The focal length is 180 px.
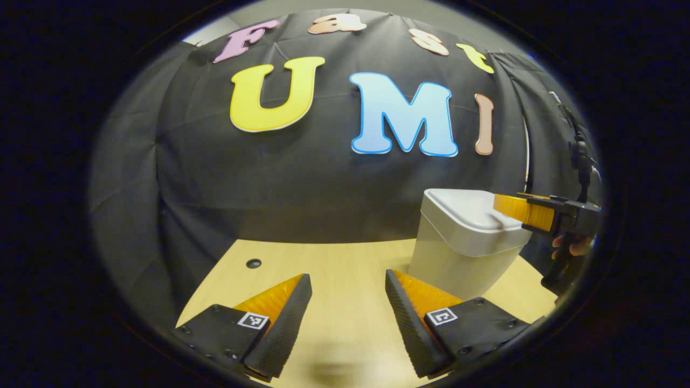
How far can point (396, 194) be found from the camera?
577 mm

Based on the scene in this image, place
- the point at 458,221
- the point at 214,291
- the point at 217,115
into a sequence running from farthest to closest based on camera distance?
the point at 217,115
the point at 214,291
the point at 458,221

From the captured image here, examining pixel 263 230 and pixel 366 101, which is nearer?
pixel 366 101

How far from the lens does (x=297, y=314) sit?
0.089 metres

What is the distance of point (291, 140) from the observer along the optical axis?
1.557 ft

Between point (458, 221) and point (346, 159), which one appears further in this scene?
point (346, 159)

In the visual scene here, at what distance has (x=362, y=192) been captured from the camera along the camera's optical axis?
56.1cm

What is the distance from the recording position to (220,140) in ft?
1.449

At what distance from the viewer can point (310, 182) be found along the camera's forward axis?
534 mm

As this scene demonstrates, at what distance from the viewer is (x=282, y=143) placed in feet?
1.554

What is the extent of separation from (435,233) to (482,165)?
579mm

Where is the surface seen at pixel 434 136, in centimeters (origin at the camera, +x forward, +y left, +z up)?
(51.3, -31.8, 25.4)

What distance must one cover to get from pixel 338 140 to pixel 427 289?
0.484m

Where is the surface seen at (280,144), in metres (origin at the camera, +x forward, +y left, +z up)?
(0.475, 0.195, 0.191)

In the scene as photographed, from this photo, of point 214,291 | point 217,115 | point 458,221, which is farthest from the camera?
point 217,115

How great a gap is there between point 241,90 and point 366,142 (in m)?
0.468

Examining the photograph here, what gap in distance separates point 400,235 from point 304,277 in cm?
59.9

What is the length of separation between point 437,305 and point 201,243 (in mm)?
910

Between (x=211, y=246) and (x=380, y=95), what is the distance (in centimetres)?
97.6

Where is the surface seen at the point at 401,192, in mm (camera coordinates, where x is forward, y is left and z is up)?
(578, -199, 26)

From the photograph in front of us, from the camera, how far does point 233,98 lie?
1.263 ft

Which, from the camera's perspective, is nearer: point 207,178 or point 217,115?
point 217,115

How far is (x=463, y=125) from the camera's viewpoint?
499 mm
